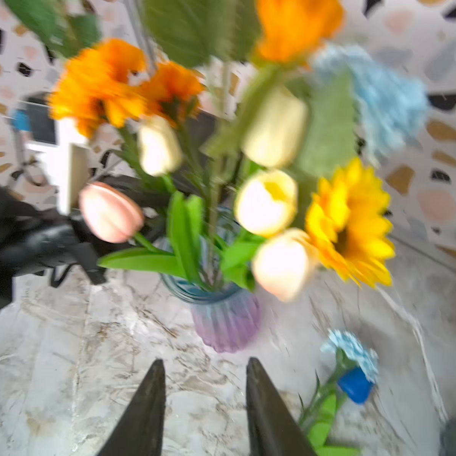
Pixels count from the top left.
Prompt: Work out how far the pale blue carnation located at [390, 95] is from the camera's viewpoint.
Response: 13.0 centimeters

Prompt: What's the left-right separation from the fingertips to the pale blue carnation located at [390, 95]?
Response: right by 9.3 centimeters

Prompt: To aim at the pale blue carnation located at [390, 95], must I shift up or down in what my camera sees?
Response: up

